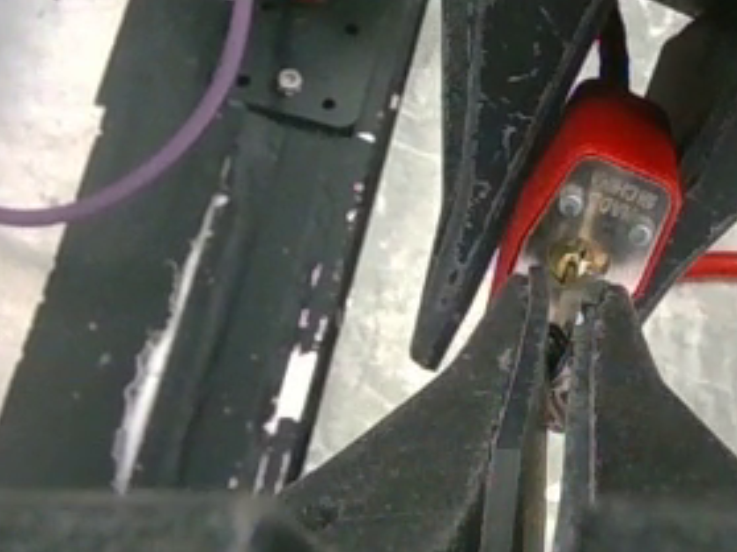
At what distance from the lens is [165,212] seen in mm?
535

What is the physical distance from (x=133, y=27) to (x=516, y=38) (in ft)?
1.389

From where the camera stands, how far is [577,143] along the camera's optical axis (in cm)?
15.5

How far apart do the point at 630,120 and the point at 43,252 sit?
15.93 inches

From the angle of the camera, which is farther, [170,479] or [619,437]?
[170,479]

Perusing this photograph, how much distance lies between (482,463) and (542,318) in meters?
0.044

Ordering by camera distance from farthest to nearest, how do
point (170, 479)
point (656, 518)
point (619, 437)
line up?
point (170, 479) → point (619, 437) → point (656, 518)

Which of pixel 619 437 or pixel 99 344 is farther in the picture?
pixel 99 344

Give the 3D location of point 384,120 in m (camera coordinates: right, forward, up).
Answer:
(0.009, 0.556, 0.075)

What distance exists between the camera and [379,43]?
0.558 m

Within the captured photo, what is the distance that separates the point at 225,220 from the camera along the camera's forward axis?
53.8 centimetres

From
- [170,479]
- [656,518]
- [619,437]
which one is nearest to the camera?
[656,518]

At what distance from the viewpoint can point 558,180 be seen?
15.5 centimetres

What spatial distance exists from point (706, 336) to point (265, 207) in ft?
0.718

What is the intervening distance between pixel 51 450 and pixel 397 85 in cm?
21.9

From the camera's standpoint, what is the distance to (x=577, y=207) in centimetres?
15.4

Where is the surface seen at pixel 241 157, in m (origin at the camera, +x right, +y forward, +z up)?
(-0.055, 0.545, 0.055)

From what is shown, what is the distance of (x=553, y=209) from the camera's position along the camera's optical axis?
6.13 inches

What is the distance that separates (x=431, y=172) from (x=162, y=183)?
0.121 metres

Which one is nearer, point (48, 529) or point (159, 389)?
point (48, 529)

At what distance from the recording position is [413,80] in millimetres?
565

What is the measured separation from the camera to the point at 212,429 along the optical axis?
0.520 meters

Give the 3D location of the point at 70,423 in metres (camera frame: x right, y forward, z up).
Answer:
(-0.118, 0.514, -0.059)
